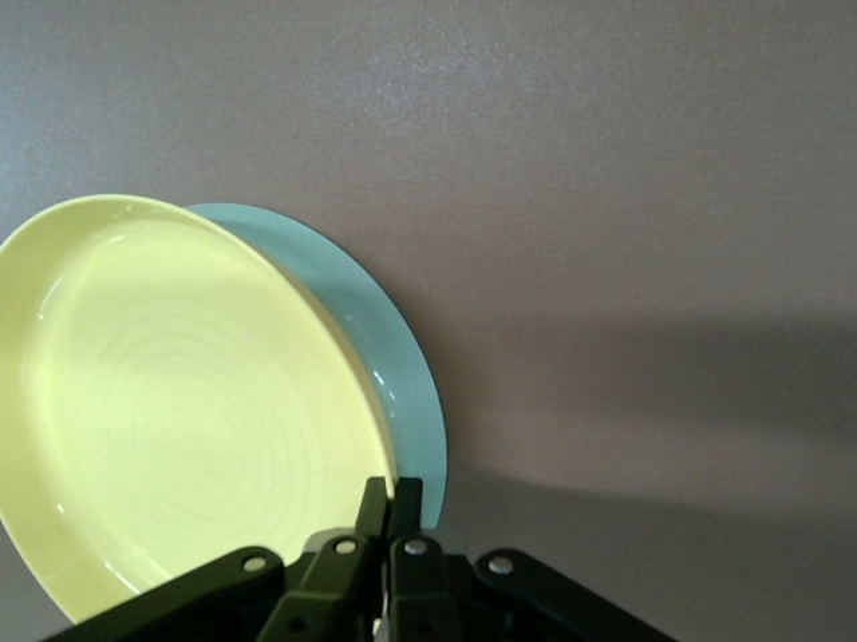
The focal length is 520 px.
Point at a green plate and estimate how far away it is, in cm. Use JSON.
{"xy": [388, 349], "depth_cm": 18.0}
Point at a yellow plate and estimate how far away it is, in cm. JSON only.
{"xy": [173, 401], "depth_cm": 19.4}
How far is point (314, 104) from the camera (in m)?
0.176
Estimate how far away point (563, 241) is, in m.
0.159
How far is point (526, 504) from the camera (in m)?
0.178
